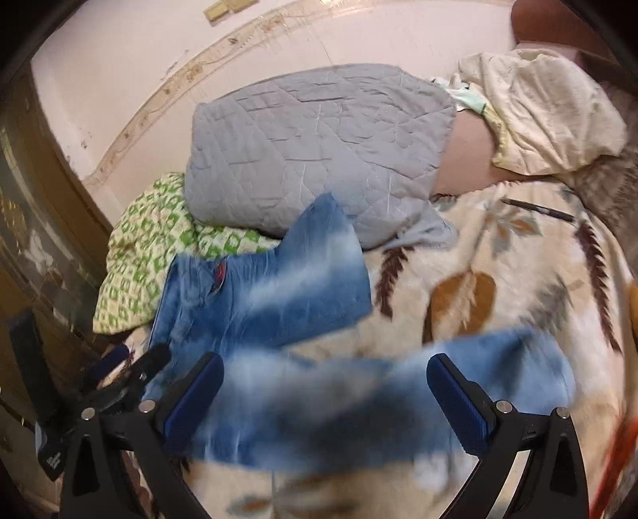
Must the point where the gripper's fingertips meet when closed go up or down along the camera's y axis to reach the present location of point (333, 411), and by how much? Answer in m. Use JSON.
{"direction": "down", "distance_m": 0.091}

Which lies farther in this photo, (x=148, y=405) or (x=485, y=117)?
(x=485, y=117)

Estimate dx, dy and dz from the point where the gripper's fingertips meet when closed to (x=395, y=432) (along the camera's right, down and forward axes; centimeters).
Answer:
(6.5, 10.2, 5.8)

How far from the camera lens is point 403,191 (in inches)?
13.47

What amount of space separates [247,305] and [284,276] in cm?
8.1

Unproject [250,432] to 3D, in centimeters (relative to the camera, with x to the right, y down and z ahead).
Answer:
(-8.7, 17.9, 24.1)

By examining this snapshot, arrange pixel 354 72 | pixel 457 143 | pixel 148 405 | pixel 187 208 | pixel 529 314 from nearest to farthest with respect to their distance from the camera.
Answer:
1. pixel 148 405
2. pixel 529 314
3. pixel 354 72
4. pixel 457 143
5. pixel 187 208

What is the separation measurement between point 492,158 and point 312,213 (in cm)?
38.7

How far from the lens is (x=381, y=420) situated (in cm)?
19.8

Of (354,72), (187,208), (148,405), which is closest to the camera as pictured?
(148,405)

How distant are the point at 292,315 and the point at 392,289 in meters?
0.144

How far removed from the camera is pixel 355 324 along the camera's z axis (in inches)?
12.49

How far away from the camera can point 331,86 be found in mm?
332

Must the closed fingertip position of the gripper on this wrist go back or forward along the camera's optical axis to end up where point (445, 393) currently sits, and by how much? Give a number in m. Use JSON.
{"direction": "back", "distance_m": 0.042}

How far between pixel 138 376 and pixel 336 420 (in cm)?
17.9

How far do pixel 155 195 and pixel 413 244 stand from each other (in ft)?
2.311

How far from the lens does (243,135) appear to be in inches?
16.01

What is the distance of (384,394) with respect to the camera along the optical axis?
0.208 meters

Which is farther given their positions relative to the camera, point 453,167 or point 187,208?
point 187,208

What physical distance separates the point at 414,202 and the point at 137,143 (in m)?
1.054

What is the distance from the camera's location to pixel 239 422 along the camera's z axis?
0.830ft

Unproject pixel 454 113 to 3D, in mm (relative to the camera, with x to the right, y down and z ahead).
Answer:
(256, -327, 342)

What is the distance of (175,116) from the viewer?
60.3cm

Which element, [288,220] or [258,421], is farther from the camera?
[288,220]

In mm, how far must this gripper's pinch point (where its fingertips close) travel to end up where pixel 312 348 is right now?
196

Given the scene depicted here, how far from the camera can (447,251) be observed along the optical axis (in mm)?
328

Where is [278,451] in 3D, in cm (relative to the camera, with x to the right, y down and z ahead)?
(-4.7, 18.0, 21.1)
